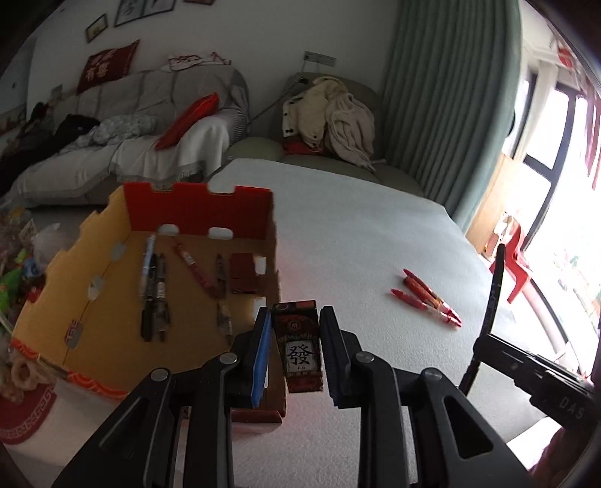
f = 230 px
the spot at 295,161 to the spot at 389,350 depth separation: 83.3 cm
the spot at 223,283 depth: 28.7 cm
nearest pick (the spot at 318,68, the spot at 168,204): the spot at 168,204
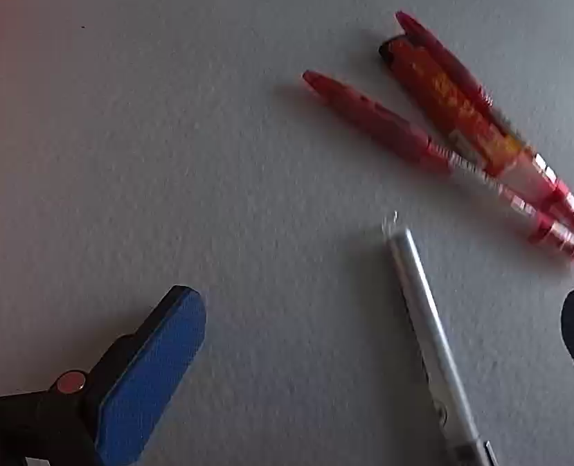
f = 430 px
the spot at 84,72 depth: 14.3 cm
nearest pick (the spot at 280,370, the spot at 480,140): the spot at 280,370
